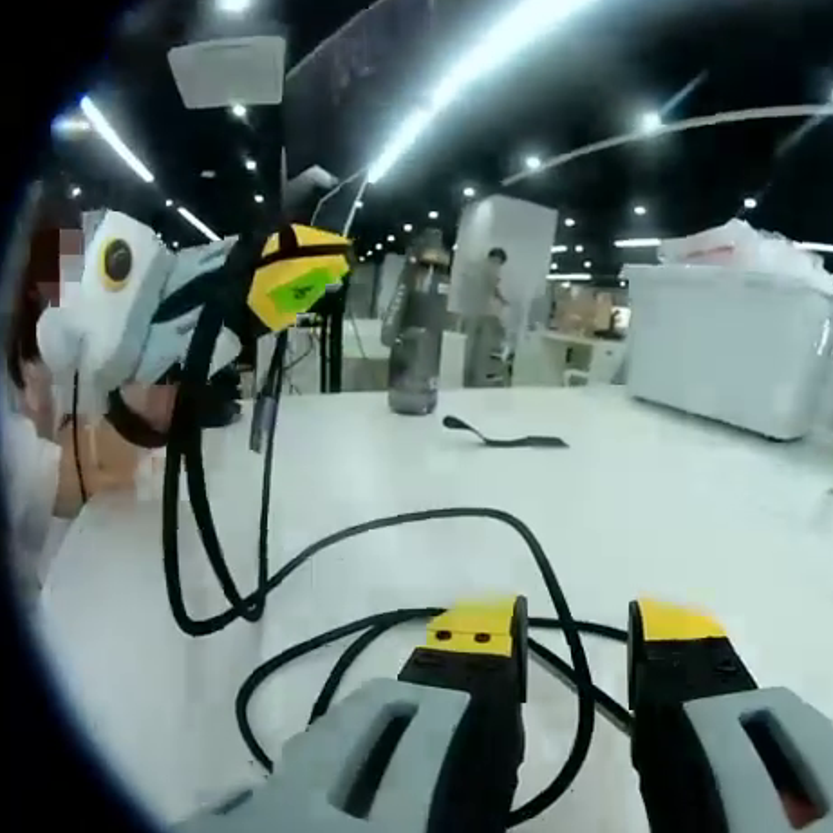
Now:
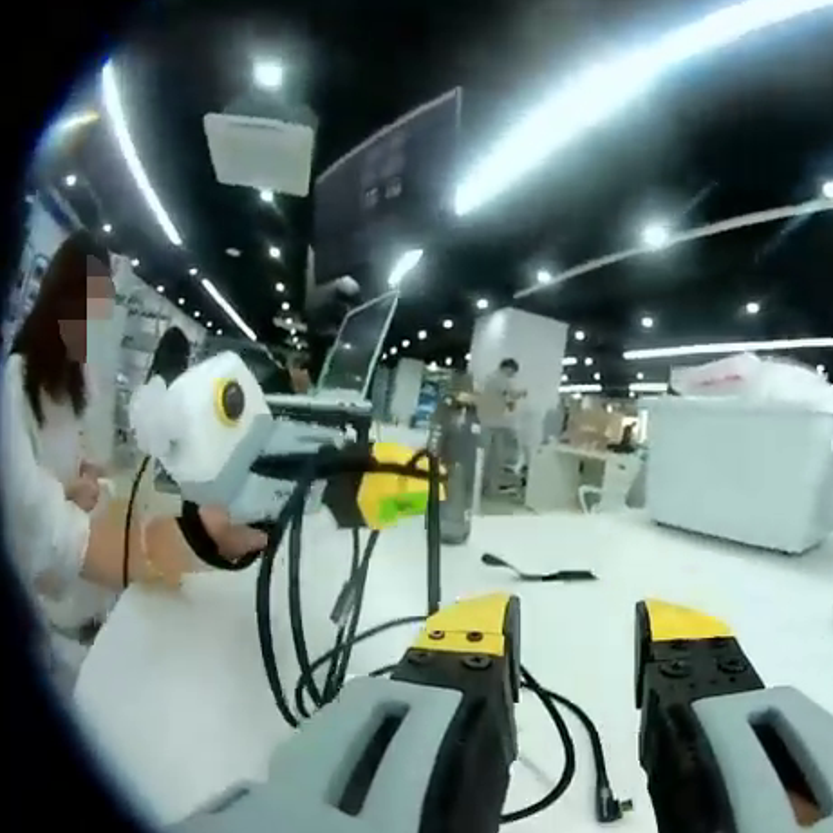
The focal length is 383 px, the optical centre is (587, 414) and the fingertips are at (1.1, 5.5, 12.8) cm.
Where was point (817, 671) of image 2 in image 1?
[803, 566]
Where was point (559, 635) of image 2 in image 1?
[519, 499]
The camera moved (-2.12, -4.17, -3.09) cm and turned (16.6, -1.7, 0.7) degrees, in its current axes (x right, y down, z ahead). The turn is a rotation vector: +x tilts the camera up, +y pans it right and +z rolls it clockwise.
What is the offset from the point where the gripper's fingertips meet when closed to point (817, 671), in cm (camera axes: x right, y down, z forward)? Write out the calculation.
In image 1: (803, 566)
Lens distortion: too large to triangulate
Depth by eye ≈ 21.8 cm
Right of the camera ≈ 18.9 cm
Down from the camera ≈ 21.1 cm
Offset = (right, down, depth) − fingertips = (18.9, 21.1, 21.8) − (1.1, 5.5, 12.8) = (17.8, 15.6, 9.0) cm
Between the fingers? no
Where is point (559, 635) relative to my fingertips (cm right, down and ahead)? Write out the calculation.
In image 1: (519, 499)
Lens distortion: large, but it has little effect on this depth
Without the rotation = (519, 499) rotated by (-16.6, 1.7, -0.7) degrees = (525, 627)
Parallax in x = 525 − 559 = -34 px
Pixels from centre = 525 − 587 = -62 px
Depth = (focal length × move right − pixels from centre × move ahead) ÷ parallax = (383 × (-2.12) − (-62) × (-3.09)) ÷ (-34) = (-811.96 − 191.58) ÷ (-34) = -1003.54 ÷ (-34) = 29.5 cm
Right of the camera ≈ -2.5 cm
Down from the camera ≈ 19.4 cm
Offset = (right, down, depth) − fingertips = (-2.5, 19.4, 29.5) − (1.1, 5.5, 12.8) = (-3.6, 13.9, 16.7) cm
Between the fingers? no
